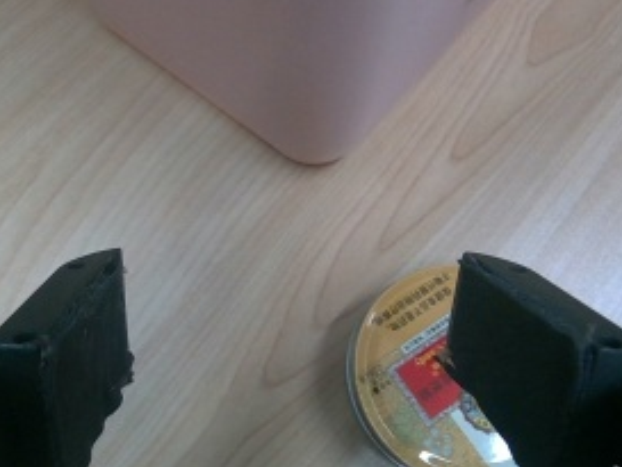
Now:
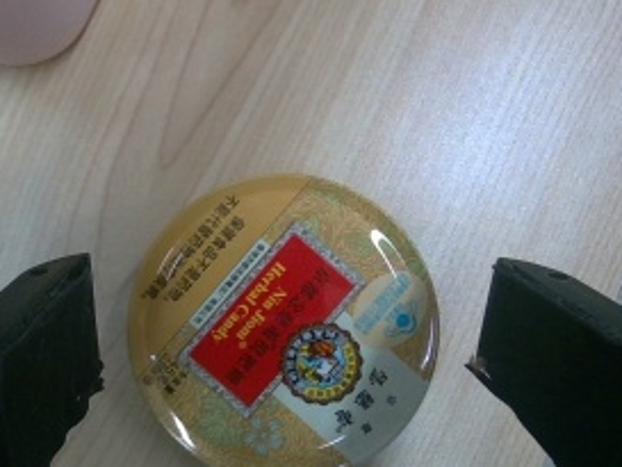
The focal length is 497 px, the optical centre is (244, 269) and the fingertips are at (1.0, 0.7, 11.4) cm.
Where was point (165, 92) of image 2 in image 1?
[392, 202]
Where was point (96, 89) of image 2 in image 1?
[346, 190]
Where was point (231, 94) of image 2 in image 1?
[439, 214]
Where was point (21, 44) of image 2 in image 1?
[304, 147]
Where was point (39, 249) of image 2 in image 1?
[281, 280]
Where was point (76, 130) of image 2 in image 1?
[325, 211]
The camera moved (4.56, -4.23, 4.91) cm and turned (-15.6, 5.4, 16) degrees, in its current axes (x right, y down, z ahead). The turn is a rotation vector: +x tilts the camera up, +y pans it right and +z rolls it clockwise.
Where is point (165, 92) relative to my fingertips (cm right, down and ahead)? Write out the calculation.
Match in image 1: (392, 202)
Lens distortion: small
With the camera's turn undone = (392, 202) rotated by (15.6, -5.4, -16) degrees = (308, 24)
Disparity in x = 308 - 165 = 143 px
Pixels from centre = 308 - 244 = 64 px
Depth = (focal length * move right - pixels from centre * move ahead) / disparity = (497 * 4.56 - 64 * 4.91) / 143 = (2266.32 - 314.24) / 143 = 1952.08 / 143 = 13.7 cm
Right of the camera = (x - centre x) * depth / focal length = (165 - 244) * 13.7 / 497 = -2.2 cm
Down from the camera = (y - centre y) * depth / focal length = (92 - 269) * 13.7 / 497 = -4.9 cm
From the fingertips = (right, down, depth) - fingertips = (-2.2, -4.9, 13.7) - (1.0, 0.7, 11.4) = (-3.2, -5.6, 2.3) cm
Between the fingers? no
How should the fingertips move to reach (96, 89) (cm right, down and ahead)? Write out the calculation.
Match in image 1: (346, 190)
Lens distortion: small
With the camera's turn undone = (346, 190) rotated by (15.6, -5.4, -16) degrees = (258, 23)
Disparity in x = 258 - 96 = 162 px
Pixels from centre = 258 - 244 = 14 px
Depth = (focal length * move right - pixels from centre * move ahead) / disparity = (497 * 4.56 - 14 * 4.91) / 162 = (2266.32 - 68.74) / 162 = 2197.58 / 162 = 13.6 cm
Right of the camera = (x - centre x) * depth / focal length = (96 - 244) * 13.6 / 497 = -4.0 cm
Down from the camera = (y - centre y) * depth / focal length = (89 - 269) * 13.6 / 497 = -4.9 cm
From the fingertips = (right, down, depth) - fingertips = (-4.0, -4.9, 13.6) - (1.0, 0.7, 11.4) = (-5.0, -5.6, 2.2) cm
Between the fingers? no
